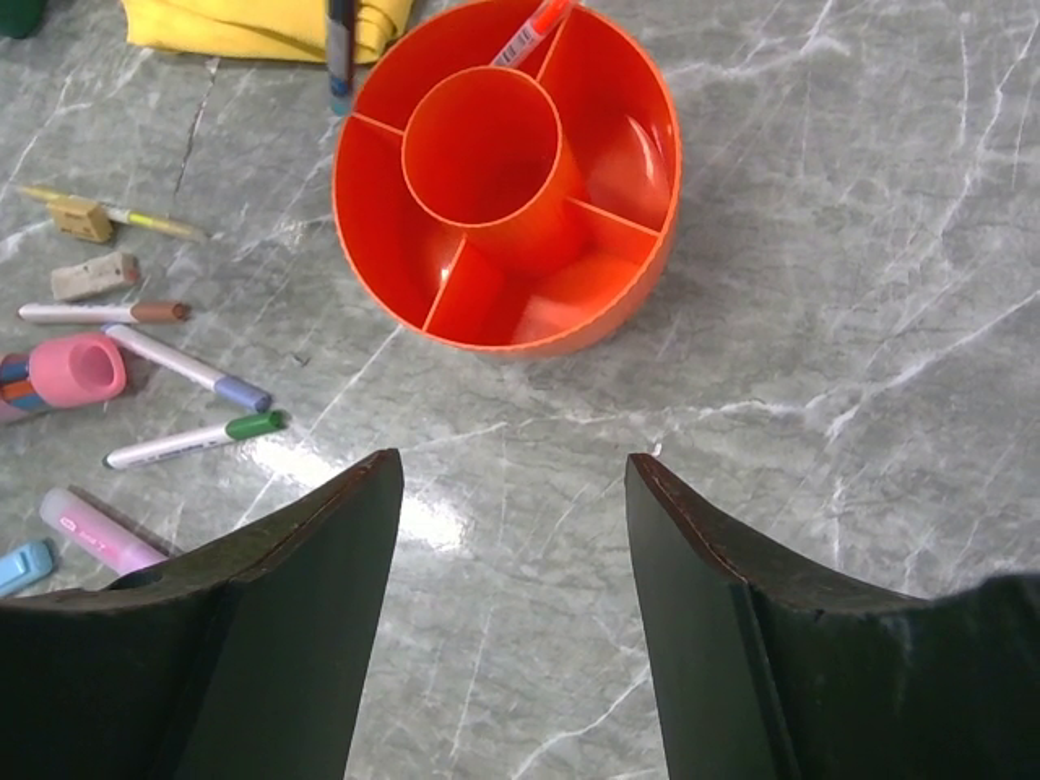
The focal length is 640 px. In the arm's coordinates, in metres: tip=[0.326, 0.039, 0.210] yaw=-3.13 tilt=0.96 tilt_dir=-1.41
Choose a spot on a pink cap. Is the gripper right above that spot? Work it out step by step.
Pink cap: at (77, 369)
Spot straight below the gripper: (605, 445)
Error right in the picture ~ -0.305 m
Error up in the picture ~ 0.044 m
Picture right, in the arm's axes = (cos(yaw), sin(yaw)) = (cos(-3.13), sin(-3.13)) = (-1.000, -0.012)
Picture up, in the arm's axes = (-sin(yaw), cos(yaw)) = (0.012, -1.000)
Move = error right * picture right + error up * picture up = -0.305 * (-1.000, -0.012) + 0.044 * (0.012, -1.000) = (0.306, -0.040) m
Goal = tip + move = (0.326, 0.039) + (0.306, -0.040) = (0.632, -0.001) m
Length of the move = sqrt(0.306**2 + (-0.040)**2) = 0.309 m
Lined up (within 0.02 m)? 0.309 >= 0.02, so no
